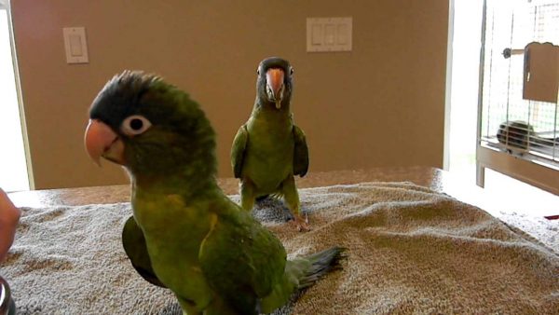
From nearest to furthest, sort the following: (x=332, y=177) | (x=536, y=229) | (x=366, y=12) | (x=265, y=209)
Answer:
(x=536, y=229) → (x=265, y=209) → (x=332, y=177) → (x=366, y=12)

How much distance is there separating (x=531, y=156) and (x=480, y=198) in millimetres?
465

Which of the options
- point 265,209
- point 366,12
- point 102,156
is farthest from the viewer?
point 366,12

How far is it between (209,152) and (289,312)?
25 cm

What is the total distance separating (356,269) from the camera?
659 millimetres

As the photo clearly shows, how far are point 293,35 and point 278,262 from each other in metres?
1.08

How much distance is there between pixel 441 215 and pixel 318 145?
0.76 metres

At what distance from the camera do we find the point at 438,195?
2.98ft

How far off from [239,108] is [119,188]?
0.51 meters

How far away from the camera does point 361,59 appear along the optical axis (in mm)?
1512

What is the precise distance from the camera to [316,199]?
957 millimetres

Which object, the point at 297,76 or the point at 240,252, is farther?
the point at 297,76

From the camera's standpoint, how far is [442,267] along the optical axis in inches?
25.8

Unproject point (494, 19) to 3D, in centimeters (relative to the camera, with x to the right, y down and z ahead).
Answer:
(68, -44, 145)

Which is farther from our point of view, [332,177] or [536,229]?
[332,177]

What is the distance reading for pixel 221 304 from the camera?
46cm

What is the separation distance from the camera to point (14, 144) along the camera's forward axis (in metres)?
1.57

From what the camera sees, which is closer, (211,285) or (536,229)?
(211,285)

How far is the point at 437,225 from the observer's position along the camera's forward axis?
805 mm

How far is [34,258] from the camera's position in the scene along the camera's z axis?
0.71 meters

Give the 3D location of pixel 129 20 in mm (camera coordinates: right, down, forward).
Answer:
(-462, -425, 1403)

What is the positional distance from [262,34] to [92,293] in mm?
1032

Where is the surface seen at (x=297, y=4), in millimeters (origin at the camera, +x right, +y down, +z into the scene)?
(58, -488, 1446)
